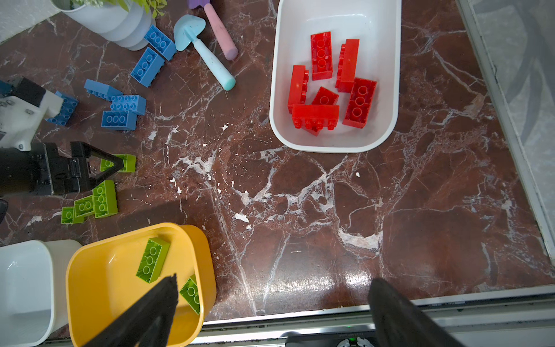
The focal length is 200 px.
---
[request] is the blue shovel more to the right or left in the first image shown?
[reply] Left
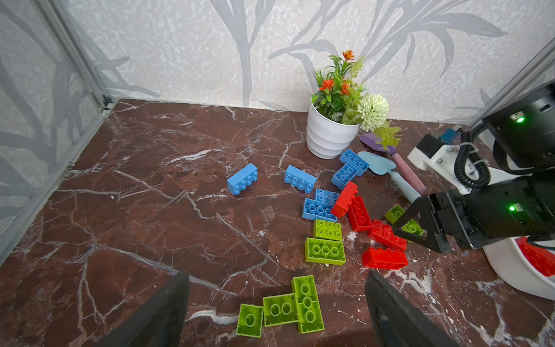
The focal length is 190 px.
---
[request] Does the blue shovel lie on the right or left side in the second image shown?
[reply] Right
